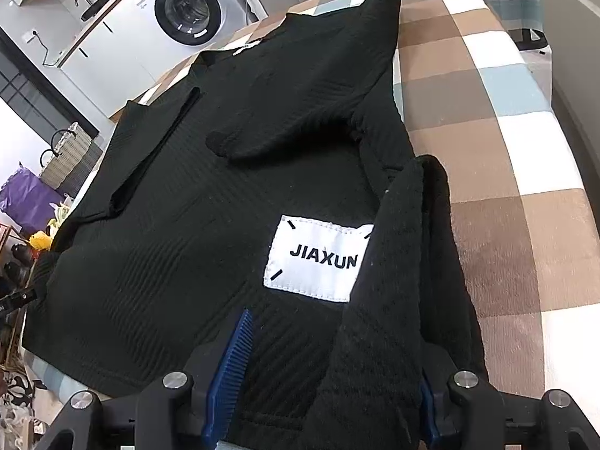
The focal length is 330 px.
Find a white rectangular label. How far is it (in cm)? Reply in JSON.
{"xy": [314, 259], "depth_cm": 17.7}
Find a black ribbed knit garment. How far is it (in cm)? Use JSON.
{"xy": [290, 126], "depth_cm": 23.9}
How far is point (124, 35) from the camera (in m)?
1.859
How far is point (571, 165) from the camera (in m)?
0.145
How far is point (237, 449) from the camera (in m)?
0.140
